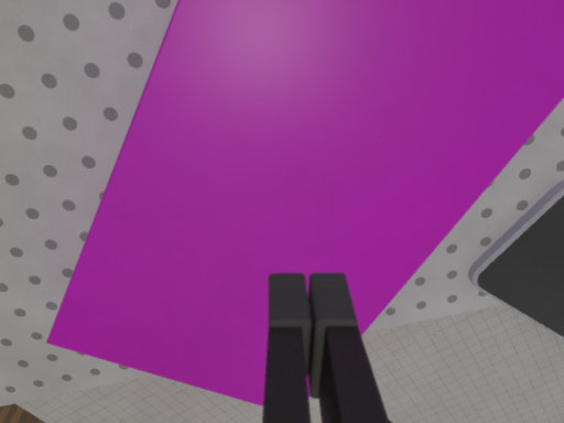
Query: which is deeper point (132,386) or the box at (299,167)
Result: Point (132,386)
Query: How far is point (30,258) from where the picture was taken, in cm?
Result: About 20.5cm
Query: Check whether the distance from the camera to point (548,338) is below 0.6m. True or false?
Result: True
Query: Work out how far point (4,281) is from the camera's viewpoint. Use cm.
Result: About 21.0cm
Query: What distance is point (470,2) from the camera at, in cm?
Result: About 12.8cm
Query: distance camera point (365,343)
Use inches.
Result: About 9.9in
